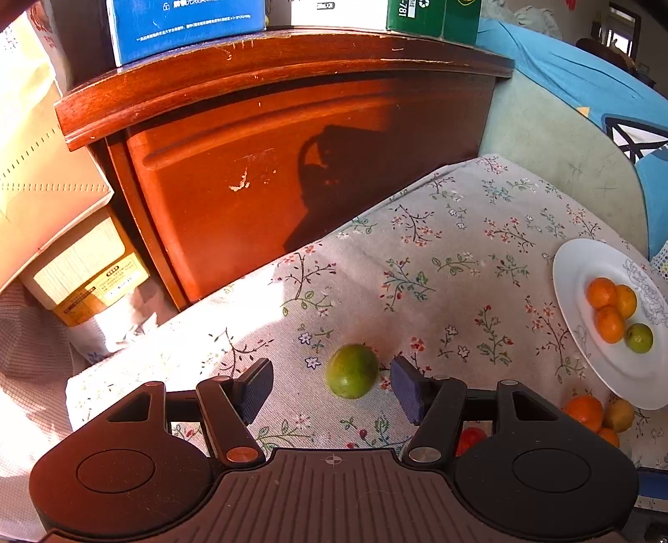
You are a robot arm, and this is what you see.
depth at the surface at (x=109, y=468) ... 4 cm
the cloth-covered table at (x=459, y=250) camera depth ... 27 cm
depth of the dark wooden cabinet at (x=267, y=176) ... 21 cm
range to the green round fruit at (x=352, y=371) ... 17 cm
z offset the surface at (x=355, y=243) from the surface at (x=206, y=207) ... 8 cm
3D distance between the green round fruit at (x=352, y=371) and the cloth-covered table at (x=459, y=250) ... 17 cm
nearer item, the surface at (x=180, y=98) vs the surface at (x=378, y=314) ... The surface at (x=180, y=98)
